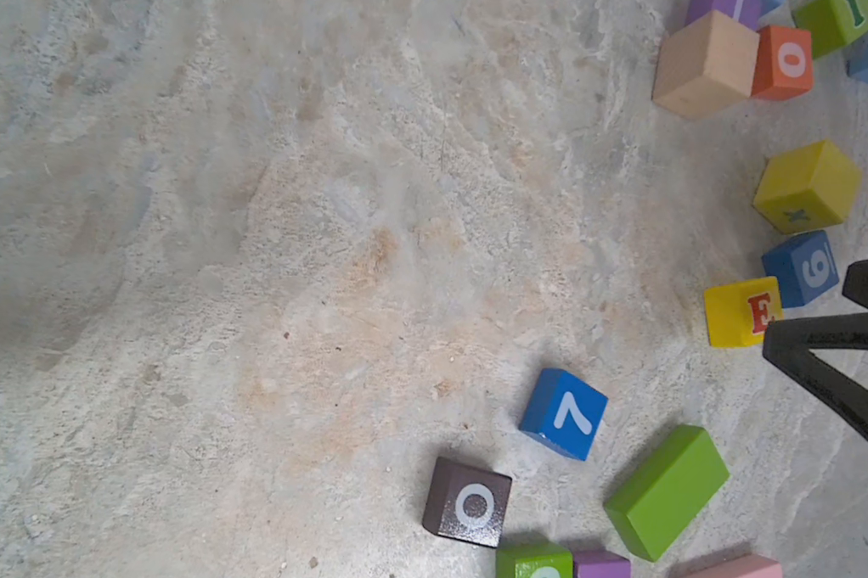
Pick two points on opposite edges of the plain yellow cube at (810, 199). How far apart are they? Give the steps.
True span ≈ 3.9 cm
Edge pixels: (795, 150), (819, 227)
Span in the image = √((819 − 795)² + (227 − 150)²) = 81 px
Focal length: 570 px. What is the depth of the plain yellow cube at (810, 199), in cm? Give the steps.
Depth = focal length × true span ÷ span in the image = 570 × 3.9 ÷ 81 = 27.4 cm
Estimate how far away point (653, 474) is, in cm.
26.7
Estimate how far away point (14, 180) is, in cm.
19.3
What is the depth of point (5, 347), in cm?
19.2
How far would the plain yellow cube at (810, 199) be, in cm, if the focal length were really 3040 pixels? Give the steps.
Depth = focal length × true span ÷ span in the image = 3040 × 3.9 ÷ 81 = 146.4 cm
